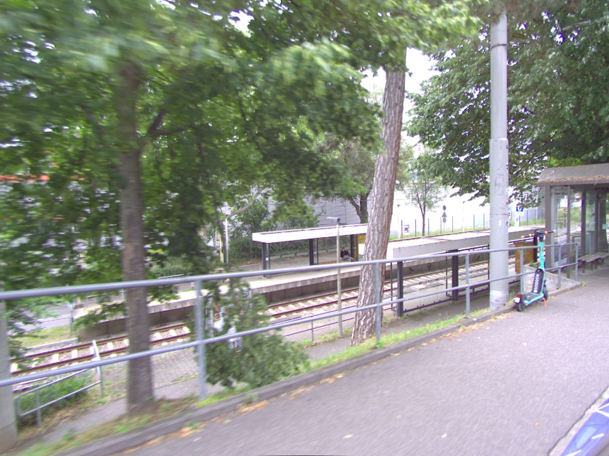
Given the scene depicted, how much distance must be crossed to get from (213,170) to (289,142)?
98cm

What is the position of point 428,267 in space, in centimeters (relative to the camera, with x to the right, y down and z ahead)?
(968, 296, 2965)

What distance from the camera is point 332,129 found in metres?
3.42

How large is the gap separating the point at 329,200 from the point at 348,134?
36.8 meters

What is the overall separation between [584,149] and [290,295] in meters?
16.0

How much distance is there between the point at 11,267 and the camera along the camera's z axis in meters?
3.66

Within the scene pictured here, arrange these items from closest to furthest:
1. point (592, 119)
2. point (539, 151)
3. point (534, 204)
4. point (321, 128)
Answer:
point (321, 128)
point (592, 119)
point (539, 151)
point (534, 204)

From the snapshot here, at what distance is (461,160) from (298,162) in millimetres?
13759

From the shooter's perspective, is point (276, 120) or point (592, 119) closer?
point (276, 120)

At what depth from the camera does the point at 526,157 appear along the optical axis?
17.1m

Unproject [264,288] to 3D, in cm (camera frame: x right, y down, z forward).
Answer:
(-222, 330, 2121)

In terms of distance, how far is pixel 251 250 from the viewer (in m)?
35.2

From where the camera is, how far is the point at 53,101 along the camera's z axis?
2791 mm

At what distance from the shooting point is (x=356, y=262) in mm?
3734

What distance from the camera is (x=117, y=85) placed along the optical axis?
5.93 feet

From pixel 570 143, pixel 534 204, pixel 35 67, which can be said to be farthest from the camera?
pixel 534 204

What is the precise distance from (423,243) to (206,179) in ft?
43.4

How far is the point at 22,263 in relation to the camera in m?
3.61

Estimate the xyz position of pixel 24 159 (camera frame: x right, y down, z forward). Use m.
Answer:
(-2.72, -0.65, 3.67)

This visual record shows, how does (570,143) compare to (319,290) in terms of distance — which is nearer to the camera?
(570,143)

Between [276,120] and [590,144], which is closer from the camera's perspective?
[276,120]

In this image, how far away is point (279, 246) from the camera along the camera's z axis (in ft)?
119

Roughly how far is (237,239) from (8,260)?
3168 cm
